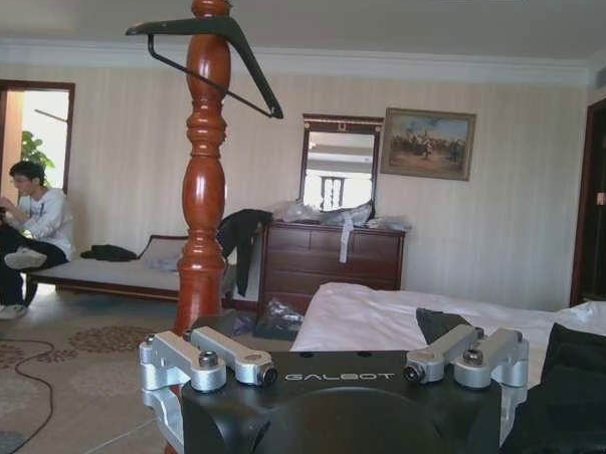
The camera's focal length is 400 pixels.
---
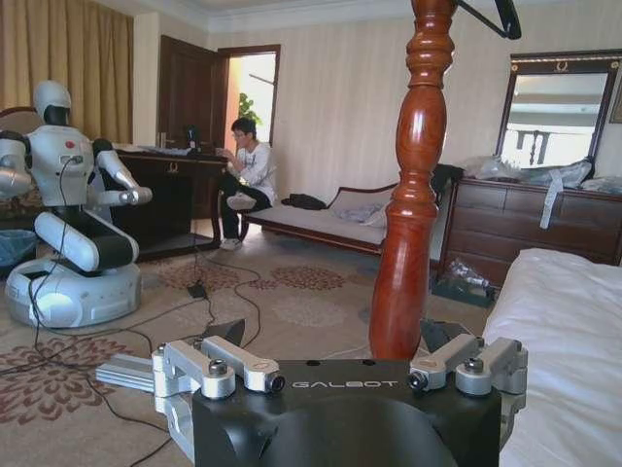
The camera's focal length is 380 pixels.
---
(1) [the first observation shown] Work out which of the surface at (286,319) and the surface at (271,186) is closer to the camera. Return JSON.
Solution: {"result": "surface at (286,319)"}
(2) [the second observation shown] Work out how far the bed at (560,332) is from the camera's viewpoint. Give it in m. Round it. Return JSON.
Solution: {"result_m": 0.7}
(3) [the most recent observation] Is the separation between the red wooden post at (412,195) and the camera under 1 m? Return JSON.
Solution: {"result": true}
